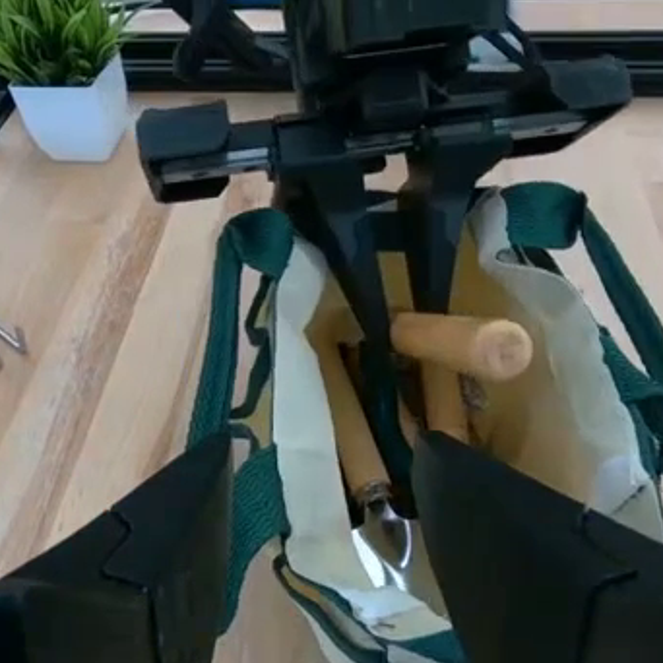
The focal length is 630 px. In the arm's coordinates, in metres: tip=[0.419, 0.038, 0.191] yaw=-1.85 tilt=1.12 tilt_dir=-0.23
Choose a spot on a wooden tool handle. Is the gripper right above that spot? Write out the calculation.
Wooden tool handle: at (479, 346)
Spot straight below the gripper: (325, 606)
Gap right in the picture ≈ 0.050 m
Gap up in the picture ≈ 0.065 m
Picture right, in the arm's axes = (cos(yaw), sin(yaw)) = (cos(-1.85), sin(-1.85)) = (-0.276, -0.961)
Picture up, in the arm's axes = (-sin(yaw), cos(yaw)) = (0.961, -0.276)
Move = gap right · picture right + gap up · picture up = 0.050 · (-0.276, -0.961) + 0.065 · (0.961, -0.276) = (0.049, -0.066) m
Goal = tip + move = (0.419, 0.038) + (0.049, -0.066) = (0.468, -0.028) m
Length of the move = √(0.049² + (-0.066)²) = 0.082 m
Lined up (within 0.02 m)? 0.082 ≥ 0.02, so no
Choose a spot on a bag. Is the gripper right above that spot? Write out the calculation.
Bag: at (596, 415)
Spot straight below the gripper: (325, 606)
Gap right in the picture ≈ 0.081 m
Gap up in the picture ≈ 0.049 m
Picture right, in the arm's axes = (cos(yaw), sin(yaw)) = (cos(-1.85), sin(-1.85)) = (-0.276, -0.961)
Picture up, in the arm's axes = (-sin(yaw), cos(yaw)) = (0.961, -0.276)
Move = gap right · picture right + gap up · picture up = 0.081 · (-0.276, -0.961) + 0.049 · (0.961, -0.276) = (0.025, -0.091) m
Goal = tip + move = (0.419, 0.038) + (0.025, -0.091) = (0.444, -0.053) m
Length of the move = √(0.025² + (-0.091)²) = 0.094 m
Lined up (within 0.02 m)? 0.094 ≥ 0.02, so no
